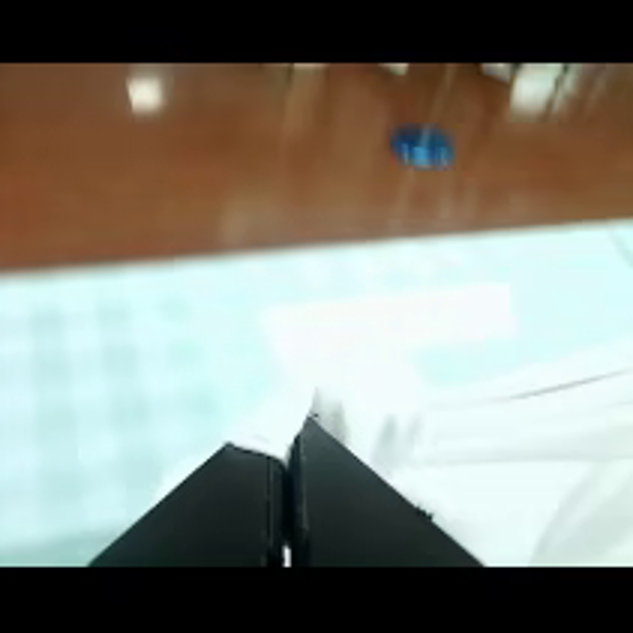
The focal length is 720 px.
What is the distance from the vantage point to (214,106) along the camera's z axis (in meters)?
1.05

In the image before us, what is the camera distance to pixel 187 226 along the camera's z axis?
0.87 metres

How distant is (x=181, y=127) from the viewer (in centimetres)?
100.8

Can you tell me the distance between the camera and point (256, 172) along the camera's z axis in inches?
38.07

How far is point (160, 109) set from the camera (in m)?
1.03

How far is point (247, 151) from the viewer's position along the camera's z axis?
99.6 cm
